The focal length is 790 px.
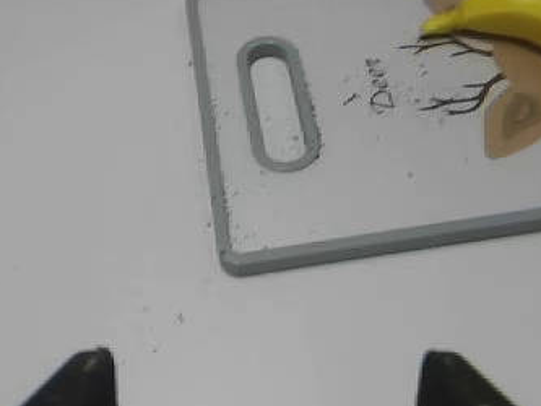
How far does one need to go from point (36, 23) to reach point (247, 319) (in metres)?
0.272

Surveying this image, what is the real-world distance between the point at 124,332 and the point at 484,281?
0.619 feet

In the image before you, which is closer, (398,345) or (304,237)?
(398,345)

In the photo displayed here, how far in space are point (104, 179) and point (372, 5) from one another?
0.704ft

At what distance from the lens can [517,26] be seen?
491mm

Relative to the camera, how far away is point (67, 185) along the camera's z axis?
46.4 centimetres

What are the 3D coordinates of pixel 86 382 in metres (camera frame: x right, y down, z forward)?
(-0.024, 0.023, 0.104)

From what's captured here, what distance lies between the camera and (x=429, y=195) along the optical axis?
0.443 m

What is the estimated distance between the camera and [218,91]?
496 mm

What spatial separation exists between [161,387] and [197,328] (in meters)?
0.035

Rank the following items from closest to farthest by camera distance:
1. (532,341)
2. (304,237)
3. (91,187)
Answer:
(532,341), (304,237), (91,187)

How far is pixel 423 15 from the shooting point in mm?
526

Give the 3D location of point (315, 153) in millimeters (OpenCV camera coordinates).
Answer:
(26, -29, 462)

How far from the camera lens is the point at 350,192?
1.466 ft

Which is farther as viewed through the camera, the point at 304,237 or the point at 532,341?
the point at 304,237

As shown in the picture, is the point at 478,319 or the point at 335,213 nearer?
the point at 478,319

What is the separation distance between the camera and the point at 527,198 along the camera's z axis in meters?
0.440

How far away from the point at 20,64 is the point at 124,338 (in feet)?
0.716

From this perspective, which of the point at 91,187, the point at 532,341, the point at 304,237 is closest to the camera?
the point at 532,341

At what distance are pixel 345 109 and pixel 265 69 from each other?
0.063 meters

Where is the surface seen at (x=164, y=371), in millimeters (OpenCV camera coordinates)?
(-53, 84, 396)

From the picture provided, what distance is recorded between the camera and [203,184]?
1.514 feet

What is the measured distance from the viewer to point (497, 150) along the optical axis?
0.459 m
